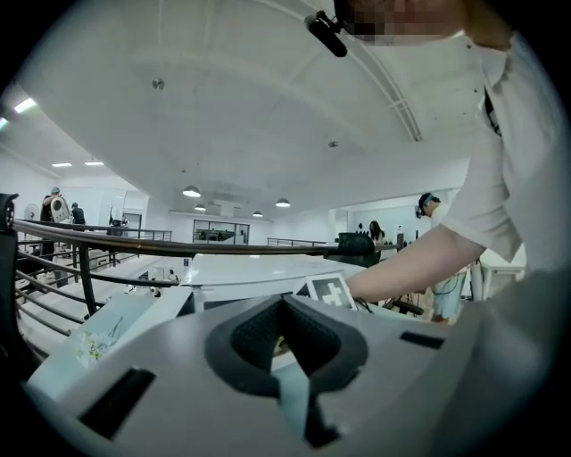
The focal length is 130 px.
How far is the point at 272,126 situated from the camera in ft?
8.568

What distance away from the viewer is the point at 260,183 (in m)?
5.141

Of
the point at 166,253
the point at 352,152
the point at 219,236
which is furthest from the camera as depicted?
the point at 219,236

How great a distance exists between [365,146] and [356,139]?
41.2 cm

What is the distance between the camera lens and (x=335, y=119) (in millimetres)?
2269

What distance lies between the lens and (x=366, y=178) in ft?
10.721

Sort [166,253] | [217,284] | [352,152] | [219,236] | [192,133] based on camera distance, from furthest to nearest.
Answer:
[219,236] → [352,152] → [192,133] → [166,253] → [217,284]

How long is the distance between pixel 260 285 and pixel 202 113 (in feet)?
11.384

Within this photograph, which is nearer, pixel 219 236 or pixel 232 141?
pixel 232 141

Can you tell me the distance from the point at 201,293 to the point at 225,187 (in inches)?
235.15

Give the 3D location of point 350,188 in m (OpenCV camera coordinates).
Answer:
(1.938, -1.169, 3.687)

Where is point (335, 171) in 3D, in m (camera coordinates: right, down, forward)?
(1.640, -1.813, 3.996)

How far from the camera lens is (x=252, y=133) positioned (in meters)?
2.794

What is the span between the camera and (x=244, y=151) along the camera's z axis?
11.106 ft

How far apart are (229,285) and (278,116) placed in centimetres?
324.5

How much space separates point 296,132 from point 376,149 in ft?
7.276

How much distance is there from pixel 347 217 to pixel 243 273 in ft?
18.969

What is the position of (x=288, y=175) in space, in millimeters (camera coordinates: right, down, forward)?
(132, -1889, 4628)

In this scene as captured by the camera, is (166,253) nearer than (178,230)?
Yes

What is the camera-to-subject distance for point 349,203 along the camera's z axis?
374.7cm

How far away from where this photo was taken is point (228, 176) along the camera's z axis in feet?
14.823

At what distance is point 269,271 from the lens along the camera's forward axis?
28.8 centimetres

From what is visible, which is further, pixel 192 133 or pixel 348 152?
pixel 348 152
